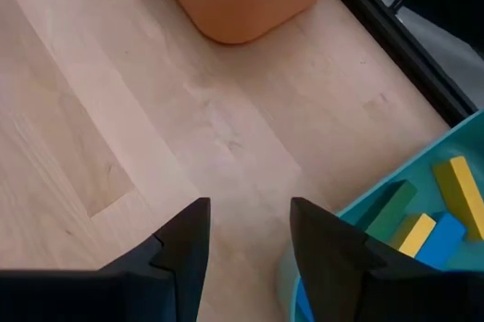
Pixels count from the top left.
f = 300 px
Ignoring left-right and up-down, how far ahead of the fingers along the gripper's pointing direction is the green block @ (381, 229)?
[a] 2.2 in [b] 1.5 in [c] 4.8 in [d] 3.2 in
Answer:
c
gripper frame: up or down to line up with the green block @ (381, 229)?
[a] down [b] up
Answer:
a
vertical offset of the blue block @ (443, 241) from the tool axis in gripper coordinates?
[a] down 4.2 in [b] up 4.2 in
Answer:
a
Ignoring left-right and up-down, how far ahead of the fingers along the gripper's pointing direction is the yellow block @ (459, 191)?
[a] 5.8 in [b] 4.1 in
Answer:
a
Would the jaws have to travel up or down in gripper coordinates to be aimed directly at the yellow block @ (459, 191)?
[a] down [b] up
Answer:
a
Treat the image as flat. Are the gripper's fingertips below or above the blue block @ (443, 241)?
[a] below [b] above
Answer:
b
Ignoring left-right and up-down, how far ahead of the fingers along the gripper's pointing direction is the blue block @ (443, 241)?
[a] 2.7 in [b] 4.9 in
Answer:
b
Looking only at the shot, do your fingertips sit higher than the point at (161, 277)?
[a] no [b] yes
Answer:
b
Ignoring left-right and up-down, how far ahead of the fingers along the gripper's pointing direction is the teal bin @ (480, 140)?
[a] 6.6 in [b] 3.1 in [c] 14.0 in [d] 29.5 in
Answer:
a
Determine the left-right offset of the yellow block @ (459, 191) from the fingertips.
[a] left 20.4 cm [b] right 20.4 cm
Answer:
b
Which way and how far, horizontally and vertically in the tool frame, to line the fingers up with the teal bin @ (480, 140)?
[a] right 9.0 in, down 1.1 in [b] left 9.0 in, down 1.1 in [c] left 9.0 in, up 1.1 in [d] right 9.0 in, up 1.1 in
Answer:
a
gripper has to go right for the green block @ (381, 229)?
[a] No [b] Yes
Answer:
b
